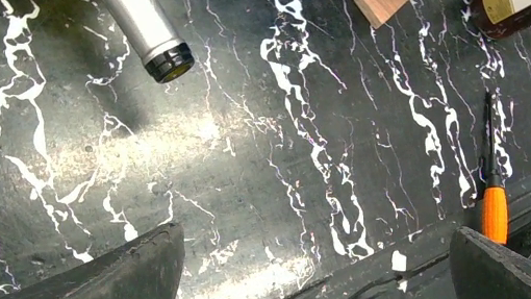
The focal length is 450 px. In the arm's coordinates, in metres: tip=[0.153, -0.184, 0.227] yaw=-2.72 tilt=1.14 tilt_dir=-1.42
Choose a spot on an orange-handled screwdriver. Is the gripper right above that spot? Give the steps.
Orange-handled screwdriver: at (494, 194)
Where the gripper would land: (169, 254)
Gap right in the image ≈ 0.340 m
Gap up in the image ≈ 0.071 m
Image right, in the arm's axes = (cos(yaw), sin(yaw)) = (cos(-2.72), sin(-2.72)) = (-0.912, -0.409)
Image up, in the arm's axes = (-sin(yaw), cos(yaw)) = (0.409, -0.912)
Move = gap right · image right + gap up · image up = 0.340 · (-0.912, -0.409) + 0.071 · (0.409, -0.912) = (-0.281, -0.204) m
Target = tip + move = (0.153, -0.184) + (-0.281, -0.204) = (-0.128, -0.388) m
Distance to move = √((-0.281)² + (-0.204)²) = 0.347 m
Lined up (within 0.02 m)? 0.347 ≥ 0.02, so no
